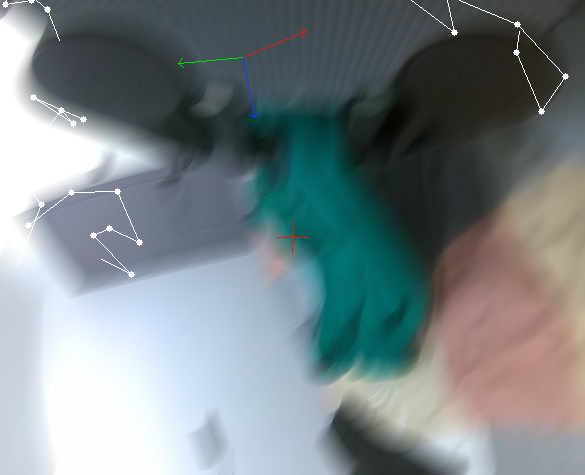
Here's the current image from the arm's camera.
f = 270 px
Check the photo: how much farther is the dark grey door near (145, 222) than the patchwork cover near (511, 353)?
Approximately 152 centimeters.
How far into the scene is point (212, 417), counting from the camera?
Approximately 142 centimeters.
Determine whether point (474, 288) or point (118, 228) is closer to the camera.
Point (474, 288).
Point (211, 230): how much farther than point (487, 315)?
Approximately 181 centimeters.
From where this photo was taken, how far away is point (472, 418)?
Approximately 23 centimeters.
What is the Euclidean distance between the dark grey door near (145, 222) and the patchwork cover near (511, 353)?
Approximately 198 centimeters.
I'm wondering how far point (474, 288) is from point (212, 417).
Approximately 173 centimeters.
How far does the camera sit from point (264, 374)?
Approximately 165 centimeters.
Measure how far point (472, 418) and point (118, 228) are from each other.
Approximately 205 centimeters.
